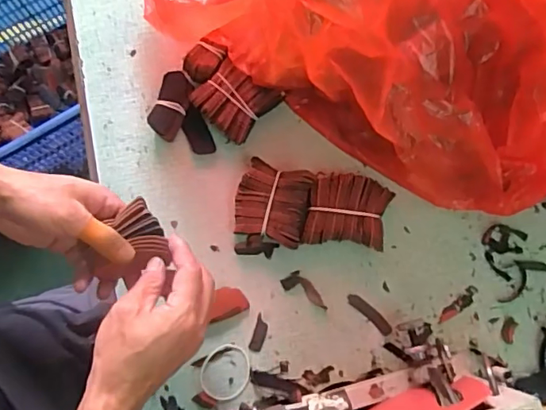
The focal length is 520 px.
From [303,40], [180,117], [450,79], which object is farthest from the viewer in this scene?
[180,117]

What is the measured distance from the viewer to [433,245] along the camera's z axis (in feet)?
1.828

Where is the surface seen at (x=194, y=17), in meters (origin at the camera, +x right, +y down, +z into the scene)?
(-0.066, -0.158, 0.437)

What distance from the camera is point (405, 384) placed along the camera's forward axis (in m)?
0.510

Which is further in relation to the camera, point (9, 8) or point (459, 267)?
point (9, 8)

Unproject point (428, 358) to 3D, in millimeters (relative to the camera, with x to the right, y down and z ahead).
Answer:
(149, 147, 496)

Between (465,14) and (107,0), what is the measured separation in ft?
1.265

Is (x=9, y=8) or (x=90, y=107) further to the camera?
(x=9, y=8)

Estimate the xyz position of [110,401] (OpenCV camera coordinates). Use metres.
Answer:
(-0.118, 0.143, 0.376)

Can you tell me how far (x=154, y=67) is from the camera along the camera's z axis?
1.866 feet

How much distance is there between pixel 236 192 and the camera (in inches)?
21.52

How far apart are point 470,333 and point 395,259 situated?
0.108 m

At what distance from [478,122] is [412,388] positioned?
26.4cm

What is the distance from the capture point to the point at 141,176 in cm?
55.1

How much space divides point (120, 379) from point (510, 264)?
0.410 meters

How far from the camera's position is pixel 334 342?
53.3 cm

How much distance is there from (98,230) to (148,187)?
13.0 centimetres

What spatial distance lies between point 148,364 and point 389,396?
24.7 centimetres

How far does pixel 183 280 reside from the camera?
1.366 feet

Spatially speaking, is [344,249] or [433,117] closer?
[433,117]

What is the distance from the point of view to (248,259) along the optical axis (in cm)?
54.3

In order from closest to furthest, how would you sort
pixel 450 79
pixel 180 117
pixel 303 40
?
pixel 303 40 < pixel 450 79 < pixel 180 117

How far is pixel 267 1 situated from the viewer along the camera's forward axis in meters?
0.396
